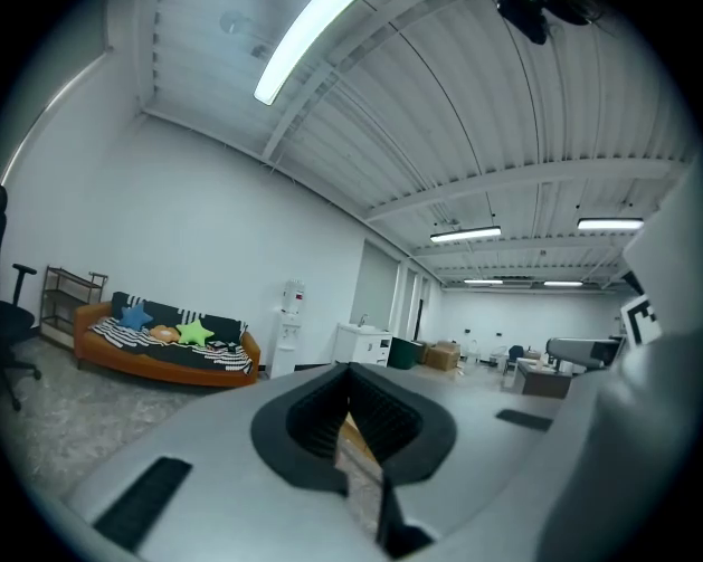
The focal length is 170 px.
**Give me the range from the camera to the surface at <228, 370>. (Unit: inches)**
43.3 inches

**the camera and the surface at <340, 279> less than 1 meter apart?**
no

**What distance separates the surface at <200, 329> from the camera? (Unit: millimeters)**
1304 millimeters

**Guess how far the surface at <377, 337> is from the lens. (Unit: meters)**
2.719 meters

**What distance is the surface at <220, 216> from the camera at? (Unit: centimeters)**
157.7 centimeters

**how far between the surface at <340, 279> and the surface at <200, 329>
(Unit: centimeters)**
204.6 centimeters

